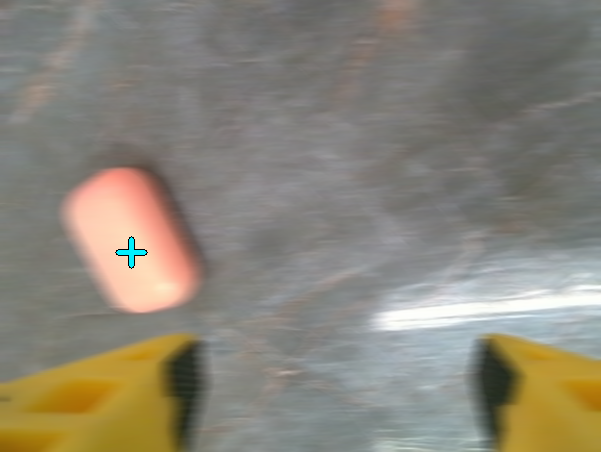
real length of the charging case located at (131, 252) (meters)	0.059
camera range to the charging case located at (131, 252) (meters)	0.156
